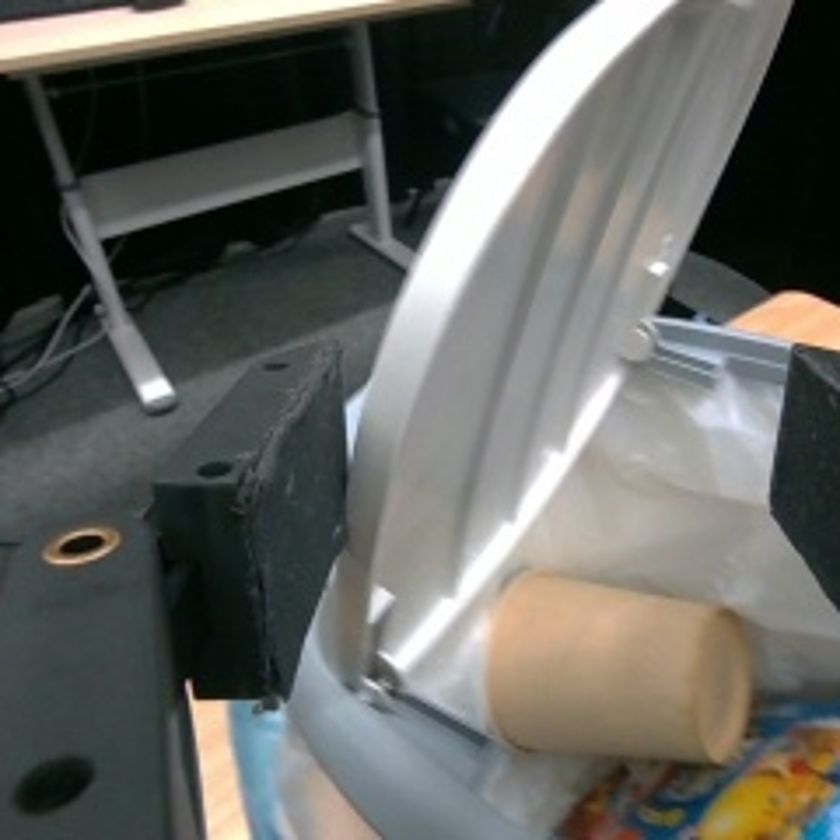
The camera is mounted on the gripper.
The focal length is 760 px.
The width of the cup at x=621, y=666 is 5.7cm.
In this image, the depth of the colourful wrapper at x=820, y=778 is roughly 21.9cm.
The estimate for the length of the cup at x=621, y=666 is 10.3cm.
